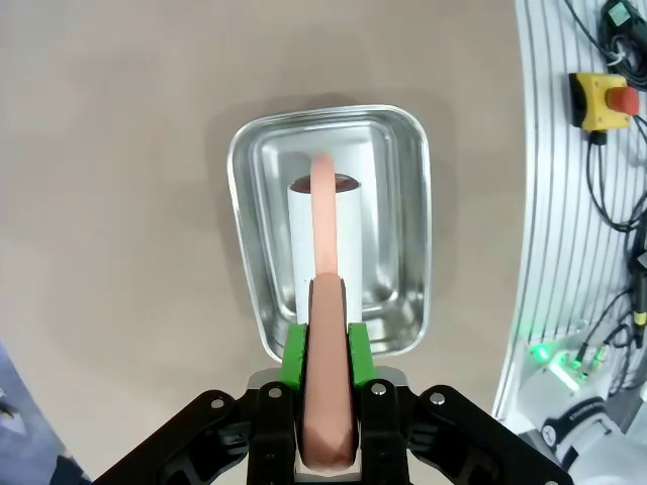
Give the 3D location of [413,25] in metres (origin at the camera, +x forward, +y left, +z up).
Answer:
(0.242, -0.070, 0.172)

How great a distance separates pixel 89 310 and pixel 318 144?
0.874 ft

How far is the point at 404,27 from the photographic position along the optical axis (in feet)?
0.79

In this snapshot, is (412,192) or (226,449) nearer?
(226,449)

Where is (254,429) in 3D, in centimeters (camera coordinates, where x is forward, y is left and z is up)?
(9.2, 1.9, -5.1)

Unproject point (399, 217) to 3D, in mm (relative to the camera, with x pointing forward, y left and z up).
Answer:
(292, -62, 24)

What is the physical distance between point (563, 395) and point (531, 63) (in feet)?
1.69

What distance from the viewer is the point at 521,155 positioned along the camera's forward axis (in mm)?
284

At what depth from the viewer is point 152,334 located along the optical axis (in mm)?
318

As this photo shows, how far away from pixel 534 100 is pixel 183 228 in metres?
0.45

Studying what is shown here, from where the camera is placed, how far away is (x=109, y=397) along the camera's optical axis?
1.130ft

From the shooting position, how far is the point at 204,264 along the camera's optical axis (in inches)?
11.70

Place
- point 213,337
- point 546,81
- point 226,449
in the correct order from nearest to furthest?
point 226,449 < point 213,337 < point 546,81

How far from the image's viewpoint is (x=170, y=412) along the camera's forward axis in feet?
1.16

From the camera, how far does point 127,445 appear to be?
14.74 inches

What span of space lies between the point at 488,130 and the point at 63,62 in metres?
0.36

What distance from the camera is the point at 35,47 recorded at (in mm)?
213

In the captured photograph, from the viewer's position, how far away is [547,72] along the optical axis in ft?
1.29

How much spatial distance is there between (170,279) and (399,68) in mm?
257

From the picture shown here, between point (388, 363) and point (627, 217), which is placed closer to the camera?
point (388, 363)

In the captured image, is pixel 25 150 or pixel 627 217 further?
pixel 627 217

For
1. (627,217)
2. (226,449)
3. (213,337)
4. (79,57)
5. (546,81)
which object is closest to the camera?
(226,449)

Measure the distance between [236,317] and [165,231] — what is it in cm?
9.8
